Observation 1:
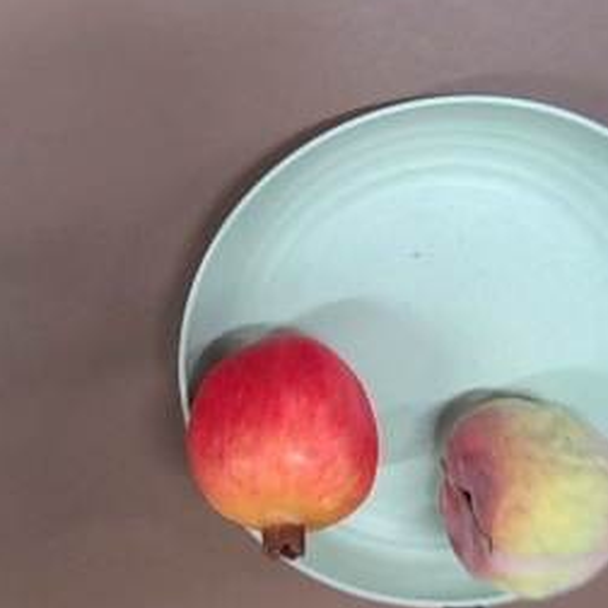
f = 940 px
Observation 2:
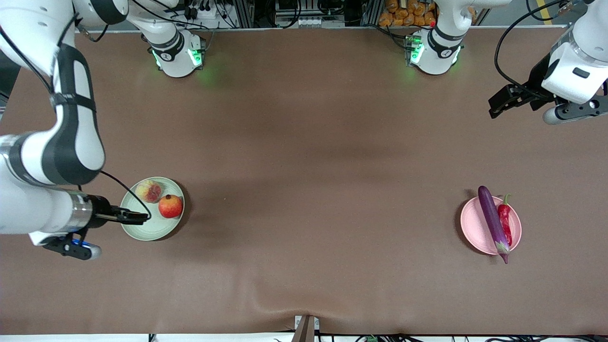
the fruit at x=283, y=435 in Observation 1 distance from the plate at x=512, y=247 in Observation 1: 4.9 inches
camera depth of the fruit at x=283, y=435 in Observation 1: 13.7 inches
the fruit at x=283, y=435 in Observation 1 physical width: 3.0 inches
